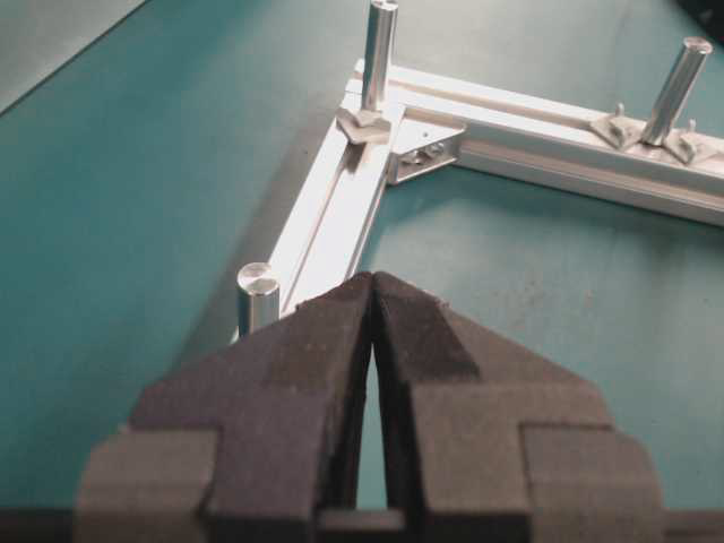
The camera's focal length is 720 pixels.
[request] Along the viewing direction, how far away is the pin near 258,296? Answer in a sentence.
[reply] The photo places the pin near 258,296 at a depth of 7.7 in.
[request] Between the pin near 258,296 and the surface at 391,201, how far is it? Answer in a sentence.
[reply] The segment joining the surface at 391,201 and the pin near 258,296 has a length of 6.3 in.
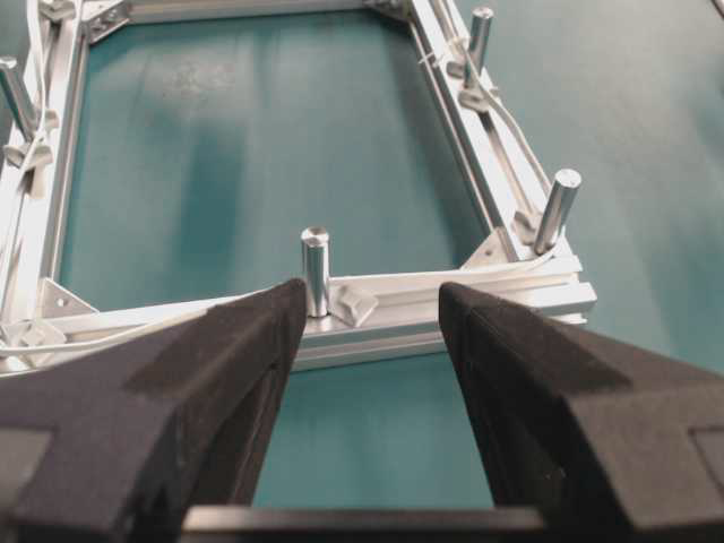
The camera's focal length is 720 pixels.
[request] Along the viewing direction, how far away is the pin near 313,269? Answer in a sentence.
[reply] The photo places the pin near 313,269 at a depth of 12.6 in.
[request] Between the surface at 313,41 and the pin near 313,269, how far is it? Answer in a sentence.
[reply] The segment joining the pin near 313,269 and the surface at 313,41 has a length of 11.5 in.
